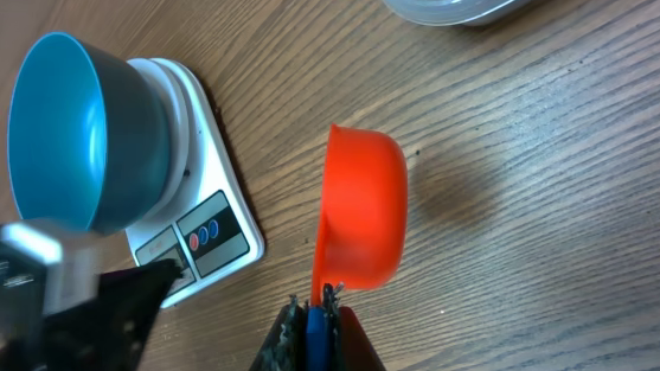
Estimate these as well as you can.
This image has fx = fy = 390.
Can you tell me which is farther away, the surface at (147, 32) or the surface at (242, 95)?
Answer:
the surface at (147, 32)
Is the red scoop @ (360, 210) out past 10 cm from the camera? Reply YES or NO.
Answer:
YES
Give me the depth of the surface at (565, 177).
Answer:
roughly 20.1 cm
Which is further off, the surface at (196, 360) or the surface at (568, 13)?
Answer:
the surface at (196, 360)
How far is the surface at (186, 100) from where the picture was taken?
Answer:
roughly 32.4 cm
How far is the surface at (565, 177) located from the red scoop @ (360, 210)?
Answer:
roughly 13.5 cm
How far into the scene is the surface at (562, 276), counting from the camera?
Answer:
roughly 20.3 cm
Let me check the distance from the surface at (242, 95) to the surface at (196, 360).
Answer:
roughly 24.9 cm
